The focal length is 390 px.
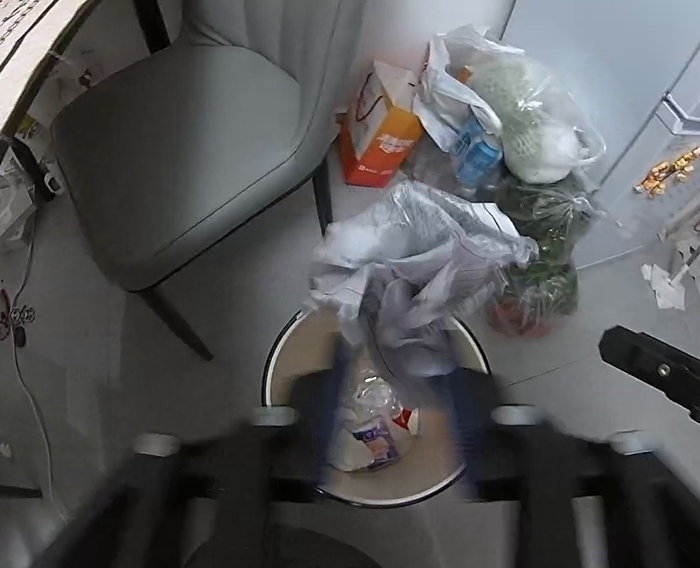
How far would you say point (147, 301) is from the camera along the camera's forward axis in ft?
1.68

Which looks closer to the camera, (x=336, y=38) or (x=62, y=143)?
(x=336, y=38)

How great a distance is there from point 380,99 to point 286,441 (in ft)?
2.87

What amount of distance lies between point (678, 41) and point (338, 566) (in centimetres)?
80.1

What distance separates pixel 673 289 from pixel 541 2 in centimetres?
99.4

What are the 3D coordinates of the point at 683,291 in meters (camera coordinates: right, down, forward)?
(1.120, 0.060, 0.979)

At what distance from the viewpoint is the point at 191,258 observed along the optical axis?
47.2cm

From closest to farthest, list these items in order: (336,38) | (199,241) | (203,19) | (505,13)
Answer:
1. (336,38)
2. (199,241)
3. (203,19)
4. (505,13)

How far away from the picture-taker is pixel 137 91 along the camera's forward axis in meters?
0.53

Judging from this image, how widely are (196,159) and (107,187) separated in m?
0.14

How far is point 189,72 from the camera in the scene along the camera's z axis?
554 mm

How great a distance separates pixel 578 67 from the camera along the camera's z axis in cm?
60.4

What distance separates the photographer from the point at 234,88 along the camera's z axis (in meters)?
0.54

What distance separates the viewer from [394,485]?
410 millimetres

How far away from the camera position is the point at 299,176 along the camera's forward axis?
0.53 m

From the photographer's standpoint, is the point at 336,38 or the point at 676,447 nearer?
the point at 336,38

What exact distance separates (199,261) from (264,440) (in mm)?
891

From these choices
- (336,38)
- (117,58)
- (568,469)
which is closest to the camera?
(568,469)

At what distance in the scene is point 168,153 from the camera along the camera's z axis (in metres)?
0.48

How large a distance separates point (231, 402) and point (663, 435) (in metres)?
1.13

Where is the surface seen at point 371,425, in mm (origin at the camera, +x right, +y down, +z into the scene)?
(29, 219, 579)

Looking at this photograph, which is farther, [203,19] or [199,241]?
[203,19]

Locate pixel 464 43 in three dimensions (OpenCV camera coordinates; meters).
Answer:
(0.235, -0.511, 0.694)
